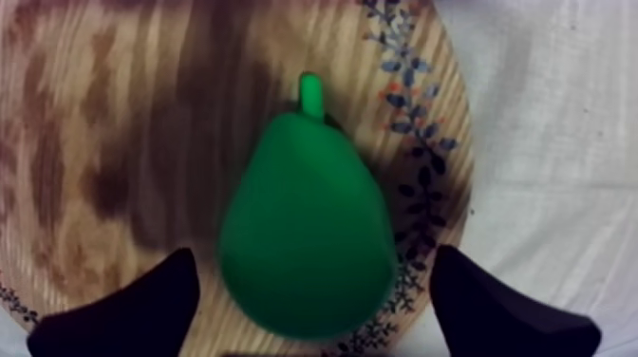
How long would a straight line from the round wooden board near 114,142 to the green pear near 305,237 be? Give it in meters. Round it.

0.10 meters

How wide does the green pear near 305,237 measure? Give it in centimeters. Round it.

6 centimeters

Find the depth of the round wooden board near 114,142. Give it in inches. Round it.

6 inches

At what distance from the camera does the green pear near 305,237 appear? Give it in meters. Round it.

0.11 meters

